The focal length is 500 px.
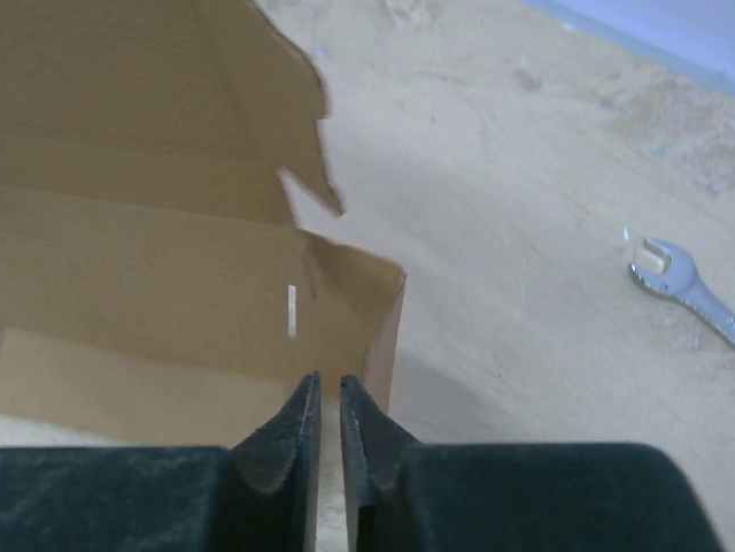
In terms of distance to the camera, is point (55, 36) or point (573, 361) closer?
point (55, 36)

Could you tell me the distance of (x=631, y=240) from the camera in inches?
12.24

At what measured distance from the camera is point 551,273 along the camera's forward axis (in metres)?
0.30

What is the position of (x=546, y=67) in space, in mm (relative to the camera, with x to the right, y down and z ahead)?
(132, -155, 378)

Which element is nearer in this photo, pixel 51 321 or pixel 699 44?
pixel 51 321

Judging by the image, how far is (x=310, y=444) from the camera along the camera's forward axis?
8.7 cm

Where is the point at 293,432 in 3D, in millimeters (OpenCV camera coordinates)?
(-14, 30, 93)

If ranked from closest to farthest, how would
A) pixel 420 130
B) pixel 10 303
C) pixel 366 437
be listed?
pixel 366 437, pixel 10 303, pixel 420 130

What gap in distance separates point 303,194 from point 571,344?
0.19 meters

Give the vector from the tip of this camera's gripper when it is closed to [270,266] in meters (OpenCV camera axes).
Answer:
(-0.036, -0.042, 0.096)

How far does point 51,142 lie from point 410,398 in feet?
0.68

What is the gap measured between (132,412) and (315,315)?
4.68 inches

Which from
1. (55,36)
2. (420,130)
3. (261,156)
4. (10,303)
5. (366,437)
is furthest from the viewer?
(420,130)

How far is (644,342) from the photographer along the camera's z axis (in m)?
0.28

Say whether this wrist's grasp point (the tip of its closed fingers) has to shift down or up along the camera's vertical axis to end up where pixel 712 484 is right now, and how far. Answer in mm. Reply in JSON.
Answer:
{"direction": "down", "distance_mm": 64}

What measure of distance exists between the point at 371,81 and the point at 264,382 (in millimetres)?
237

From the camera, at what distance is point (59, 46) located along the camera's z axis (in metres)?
0.14

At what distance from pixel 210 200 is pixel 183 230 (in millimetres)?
30

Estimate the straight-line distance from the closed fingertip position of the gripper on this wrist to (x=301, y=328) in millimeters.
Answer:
114

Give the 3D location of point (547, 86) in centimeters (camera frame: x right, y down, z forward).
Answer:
(12.9, -13.7, 36.9)

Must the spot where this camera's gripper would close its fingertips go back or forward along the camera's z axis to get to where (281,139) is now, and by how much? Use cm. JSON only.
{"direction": "forward", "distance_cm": 1.8}

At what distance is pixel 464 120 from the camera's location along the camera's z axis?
1.170ft

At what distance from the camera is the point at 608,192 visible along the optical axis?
327 millimetres

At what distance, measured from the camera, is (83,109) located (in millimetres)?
166

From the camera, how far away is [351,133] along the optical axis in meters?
0.35

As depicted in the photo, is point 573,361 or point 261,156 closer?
point 261,156

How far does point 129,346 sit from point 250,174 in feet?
0.48
